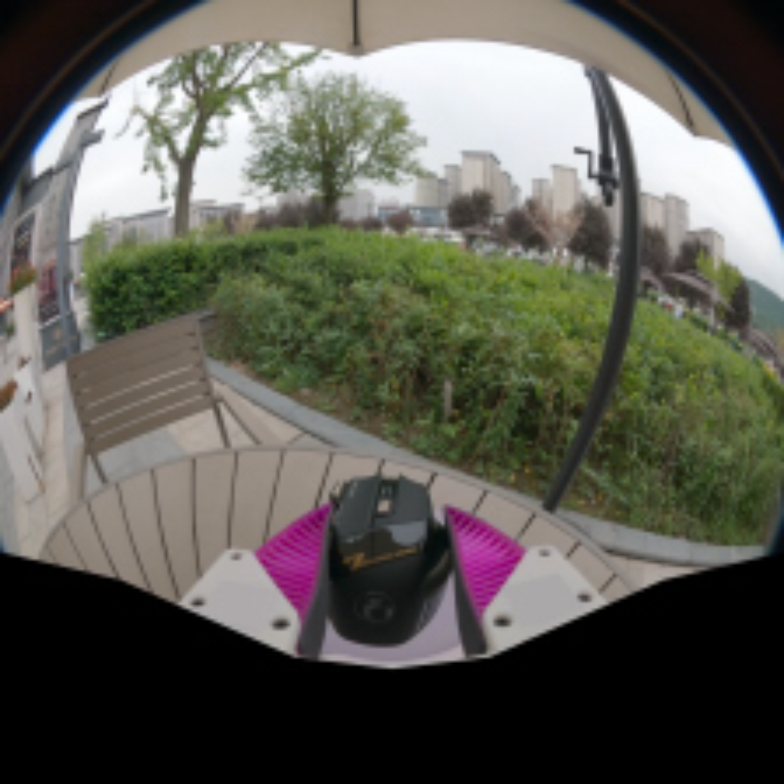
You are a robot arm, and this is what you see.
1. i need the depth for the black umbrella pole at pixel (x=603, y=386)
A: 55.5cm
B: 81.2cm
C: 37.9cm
A: 55.5cm
